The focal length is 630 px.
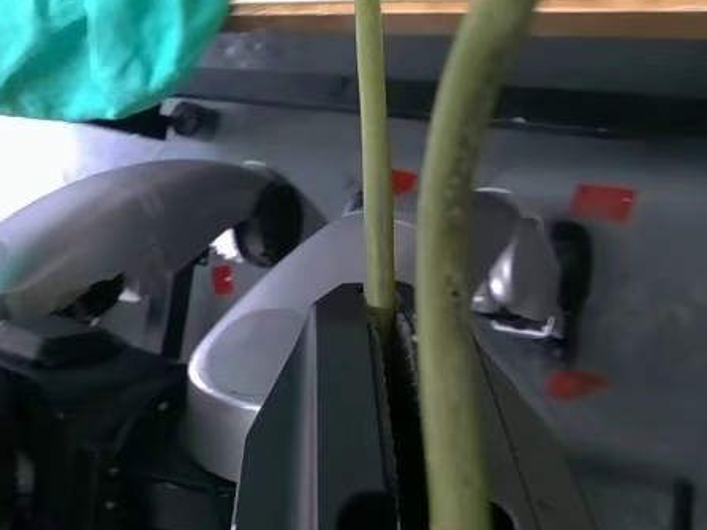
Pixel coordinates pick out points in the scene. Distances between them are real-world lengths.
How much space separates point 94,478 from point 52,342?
0.218 feet

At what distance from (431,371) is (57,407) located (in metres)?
0.236

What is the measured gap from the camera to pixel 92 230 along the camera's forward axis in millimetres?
407

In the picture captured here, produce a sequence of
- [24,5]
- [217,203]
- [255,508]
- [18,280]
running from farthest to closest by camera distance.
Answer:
1. [217,203]
2. [18,280]
3. [24,5]
4. [255,508]

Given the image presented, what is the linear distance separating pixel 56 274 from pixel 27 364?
0.118 meters

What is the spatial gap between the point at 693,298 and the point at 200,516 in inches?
27.07

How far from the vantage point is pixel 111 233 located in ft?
1.369

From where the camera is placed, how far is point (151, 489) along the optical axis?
0.897ft

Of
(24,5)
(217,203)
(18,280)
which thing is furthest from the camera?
(217,203)

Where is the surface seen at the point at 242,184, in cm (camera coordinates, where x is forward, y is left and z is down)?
(56.5, 10.2, -7.4)

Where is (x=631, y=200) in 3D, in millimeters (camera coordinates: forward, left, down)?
(787, -342, -81)

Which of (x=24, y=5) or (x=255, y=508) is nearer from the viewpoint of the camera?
(x=255, y=508)

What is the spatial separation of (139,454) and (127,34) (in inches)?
7.14

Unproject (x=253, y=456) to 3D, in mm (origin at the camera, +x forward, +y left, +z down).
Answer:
(68, 11, 21)

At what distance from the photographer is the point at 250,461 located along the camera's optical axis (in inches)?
2.64

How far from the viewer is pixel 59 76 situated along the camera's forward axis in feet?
0.737

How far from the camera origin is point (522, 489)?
64 millimetres

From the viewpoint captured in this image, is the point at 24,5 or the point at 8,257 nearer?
the point at 24,5

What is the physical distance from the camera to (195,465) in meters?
0.274

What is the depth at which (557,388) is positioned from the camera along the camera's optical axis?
2.716ft

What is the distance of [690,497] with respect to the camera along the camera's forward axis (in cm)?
76.7

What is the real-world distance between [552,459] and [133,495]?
254 mm
